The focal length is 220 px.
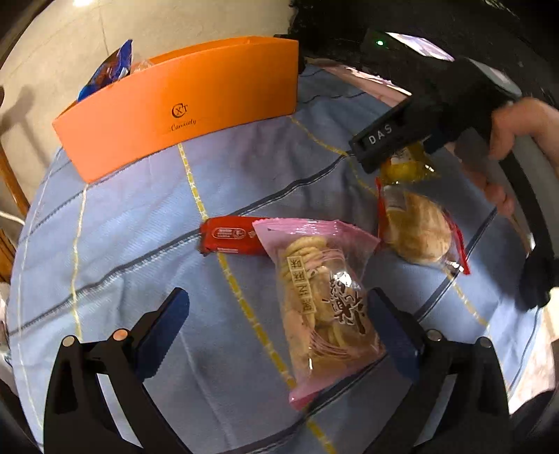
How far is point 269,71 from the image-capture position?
22.0cm

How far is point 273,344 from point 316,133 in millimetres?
238

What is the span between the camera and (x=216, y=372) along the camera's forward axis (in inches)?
4.32

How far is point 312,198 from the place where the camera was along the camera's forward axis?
7.30 inches

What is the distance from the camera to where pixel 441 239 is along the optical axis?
0.445 ft

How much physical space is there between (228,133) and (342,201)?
0.570 ft

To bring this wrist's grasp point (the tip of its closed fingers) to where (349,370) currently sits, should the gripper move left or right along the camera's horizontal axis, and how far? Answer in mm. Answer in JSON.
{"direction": "right", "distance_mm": 38}

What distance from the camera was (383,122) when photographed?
112 millimetres

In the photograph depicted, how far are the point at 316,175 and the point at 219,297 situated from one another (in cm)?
14.2

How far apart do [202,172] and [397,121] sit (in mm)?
186

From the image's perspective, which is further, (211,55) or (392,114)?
(211,55)

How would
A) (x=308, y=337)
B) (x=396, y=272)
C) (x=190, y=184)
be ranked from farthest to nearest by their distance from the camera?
(x=190, y=184) > (x=396, y=272) > (x=308, y=337)

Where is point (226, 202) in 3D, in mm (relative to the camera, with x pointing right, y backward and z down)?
(-45, -185, -27)

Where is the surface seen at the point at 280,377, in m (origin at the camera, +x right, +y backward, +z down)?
(0.002, -0.108, 0.086)

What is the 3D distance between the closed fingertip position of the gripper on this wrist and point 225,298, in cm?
3.7

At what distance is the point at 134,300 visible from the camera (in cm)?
13.4

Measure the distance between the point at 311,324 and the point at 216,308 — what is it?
0.219ft

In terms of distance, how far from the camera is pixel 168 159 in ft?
0.754

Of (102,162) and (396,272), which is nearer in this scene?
(396,272)

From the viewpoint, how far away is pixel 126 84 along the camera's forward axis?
15.3 cm

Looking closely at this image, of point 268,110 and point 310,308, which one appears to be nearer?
point 310,308

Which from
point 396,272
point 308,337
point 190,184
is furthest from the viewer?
point 190,184

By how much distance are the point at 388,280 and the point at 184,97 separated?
0.933 feet

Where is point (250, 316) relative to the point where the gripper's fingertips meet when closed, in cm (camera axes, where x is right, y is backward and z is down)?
(-1.7, -0.1, 1.9)

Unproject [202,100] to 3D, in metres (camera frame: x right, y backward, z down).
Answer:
(-0.093, -0.218, -0.164)

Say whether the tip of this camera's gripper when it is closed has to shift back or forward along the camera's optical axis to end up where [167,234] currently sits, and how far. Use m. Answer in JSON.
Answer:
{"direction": "forward", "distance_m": 0.039}

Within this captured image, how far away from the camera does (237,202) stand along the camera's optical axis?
0.185m
